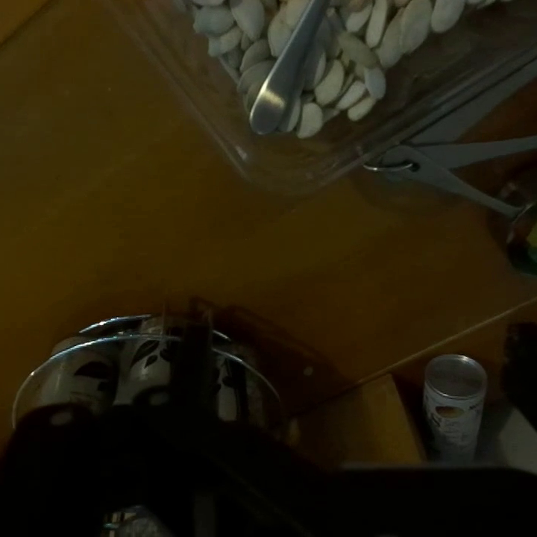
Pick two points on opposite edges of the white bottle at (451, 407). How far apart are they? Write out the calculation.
Real size ≈ 3.9 cm
Edges: (422, 405), (483, 410)
Size in the image = sqrt((483 - 422)^2 + (410 - 405)^2) = 61 px
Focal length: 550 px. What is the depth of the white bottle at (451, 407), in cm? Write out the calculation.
Distance from the camera = focal length * real size / size in the image = 550 * 3.9 / 61 = 35.2 cm
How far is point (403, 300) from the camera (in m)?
0.36
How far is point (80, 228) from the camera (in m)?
0.31
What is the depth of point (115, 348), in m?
0.33
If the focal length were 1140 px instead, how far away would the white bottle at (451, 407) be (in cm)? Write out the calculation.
Distance from the camera = focal length * real size / size in the image = 1140 * 3.9 / 61 = 72.9 cm
